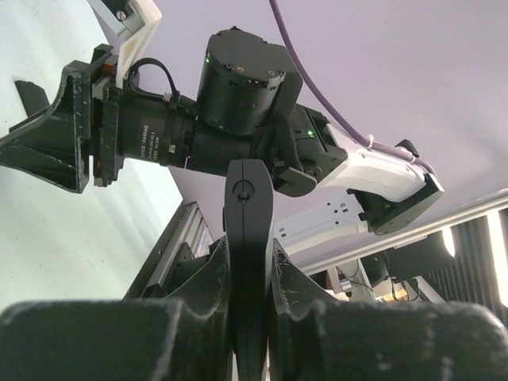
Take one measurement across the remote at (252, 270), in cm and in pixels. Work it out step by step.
Real size ≈ 1.2 cm
Opposite edges: (230, 270), (271, 270)
Size in pixels = 271 − 230 = 41 px
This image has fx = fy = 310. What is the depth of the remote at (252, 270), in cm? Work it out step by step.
Depth = focal length × real size / size in pixels = 310 × 1.2 / 41 = 9.1 cm
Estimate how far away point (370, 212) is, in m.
0.458
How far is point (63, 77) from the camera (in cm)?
20.4
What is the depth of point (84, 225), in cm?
37.1
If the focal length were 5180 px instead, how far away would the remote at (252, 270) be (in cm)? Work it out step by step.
Depth = focal length × real size / size in pixels = 5180 × 1.2 / 41 = 151.6 cm
